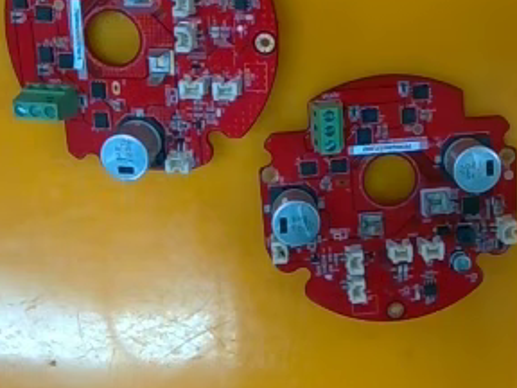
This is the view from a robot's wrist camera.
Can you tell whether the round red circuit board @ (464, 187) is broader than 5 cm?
yes
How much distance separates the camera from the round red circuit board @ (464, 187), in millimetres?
234 mm
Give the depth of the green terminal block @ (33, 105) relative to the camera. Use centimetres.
22.6 cm
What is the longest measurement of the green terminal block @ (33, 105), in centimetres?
2.0 cm
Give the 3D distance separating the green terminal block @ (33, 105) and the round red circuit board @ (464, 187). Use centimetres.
14.3 cm
